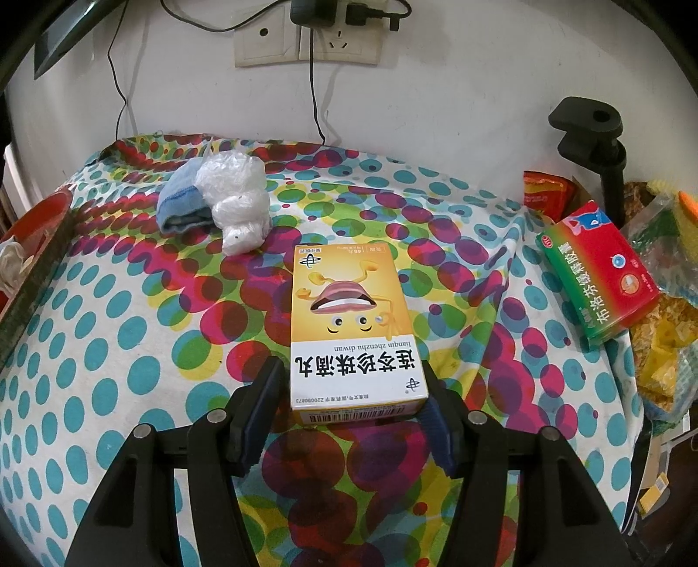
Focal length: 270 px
The physical width of the yellow-and-white medicine box comes out to 5.0 centimetres.
Given the folded blue sock and the yellow-and-white medicine box, the farther one from the lens is the folded blue sock.
